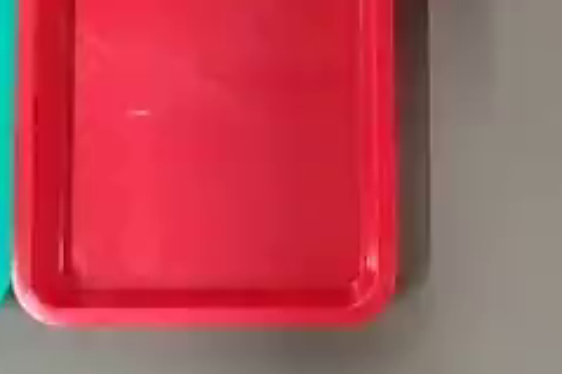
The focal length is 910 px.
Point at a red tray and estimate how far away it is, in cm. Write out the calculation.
Position in the image: (205, 125)
Endpoints: (19, 87), (393, 87)
Size in pixels = 393 - 19 = 374 px
True size ≈ 25.8 cm
Depth = focal length · true size / size in pixels = 910 · 25.8 / 374 = 62.8 cm
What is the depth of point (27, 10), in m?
0.630
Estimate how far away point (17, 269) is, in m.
0.618
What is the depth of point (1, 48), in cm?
63.8
